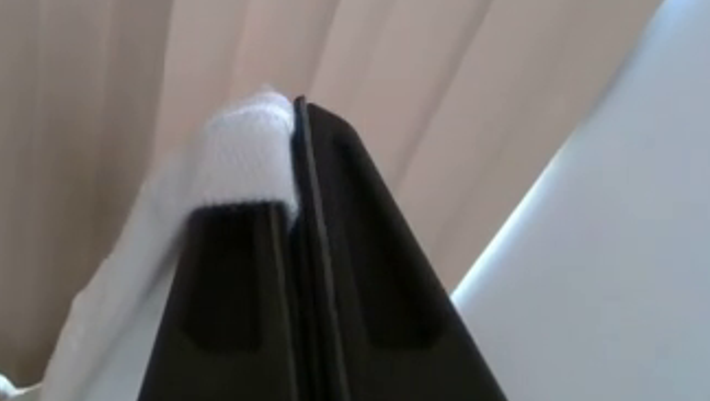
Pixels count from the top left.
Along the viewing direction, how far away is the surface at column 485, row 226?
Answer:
about 1.282m
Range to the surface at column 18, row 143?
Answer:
about 0.910m
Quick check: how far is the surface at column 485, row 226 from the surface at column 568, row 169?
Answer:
about 0.185m
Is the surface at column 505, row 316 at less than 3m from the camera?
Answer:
yes
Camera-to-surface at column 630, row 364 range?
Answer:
about 1.045m
